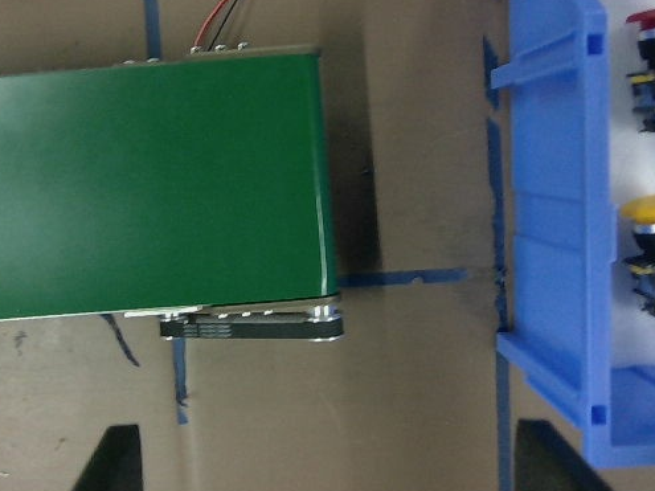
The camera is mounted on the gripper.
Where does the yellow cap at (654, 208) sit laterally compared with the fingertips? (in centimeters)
To line the gripper up with the yellow cap at (654, 208), it needs to move 22.4 centimeters right.
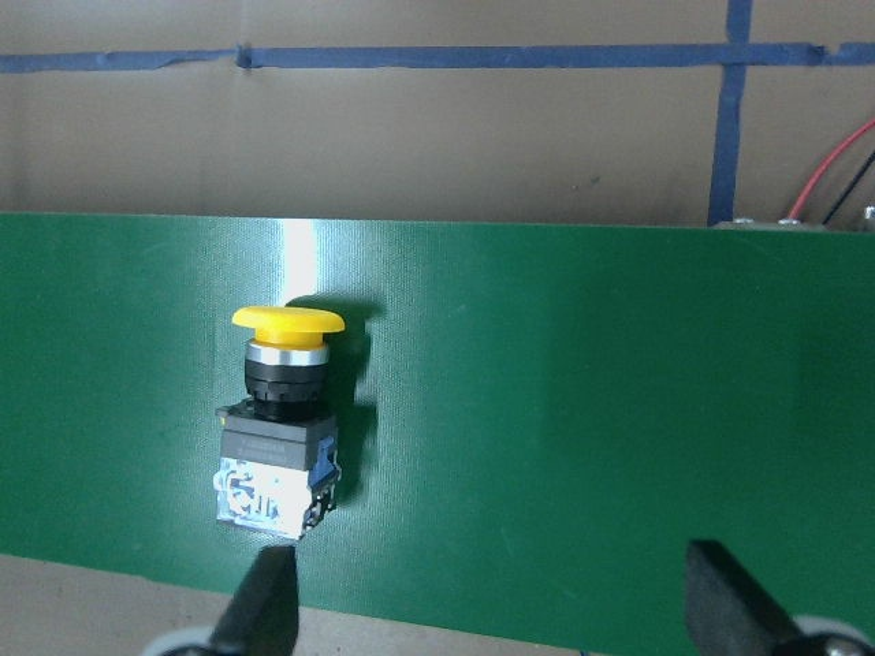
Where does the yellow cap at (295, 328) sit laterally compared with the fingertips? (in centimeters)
To line the gripper up with the yellow cap at (295, 328), it needs to move 6.4 centimeters left.
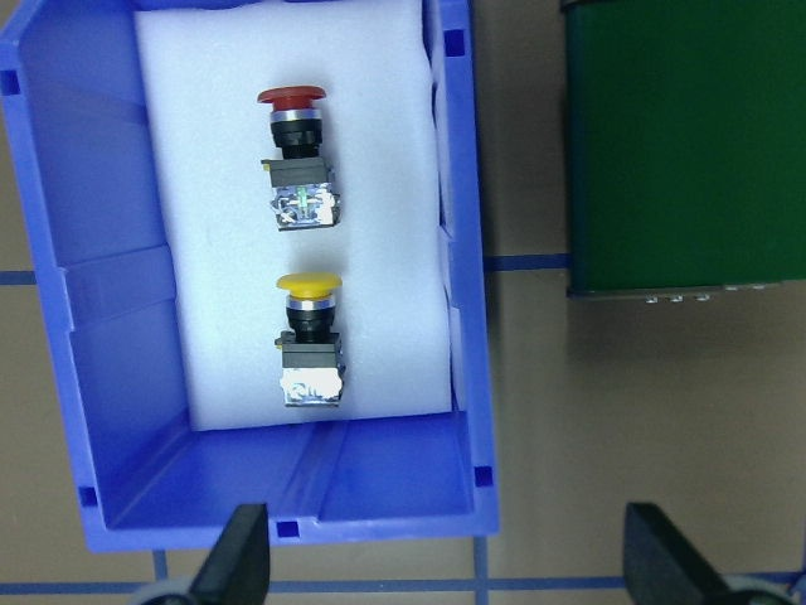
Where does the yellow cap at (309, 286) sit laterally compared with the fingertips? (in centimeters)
To line the gripper up with the yellow cap at (309, 286), it needs to move 7.0 centimeters left.
